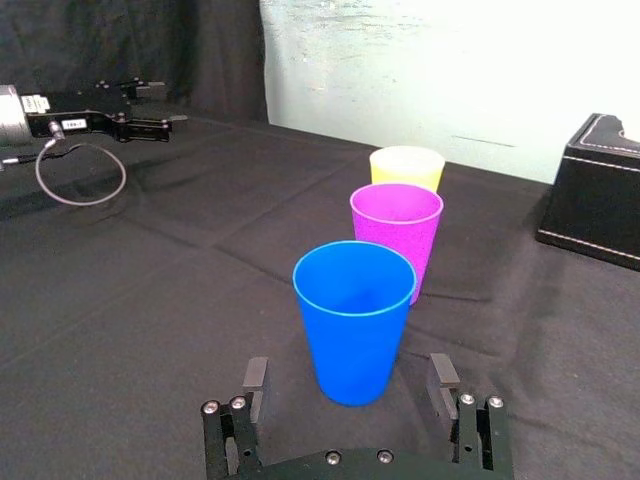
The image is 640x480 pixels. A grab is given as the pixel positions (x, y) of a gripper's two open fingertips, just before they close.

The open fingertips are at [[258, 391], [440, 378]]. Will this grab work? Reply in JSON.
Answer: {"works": false, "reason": "slips"}

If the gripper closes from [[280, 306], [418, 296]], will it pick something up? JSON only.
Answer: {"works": true}

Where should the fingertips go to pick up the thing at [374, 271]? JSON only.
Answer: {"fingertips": [[277, 313], [430, 320]]}

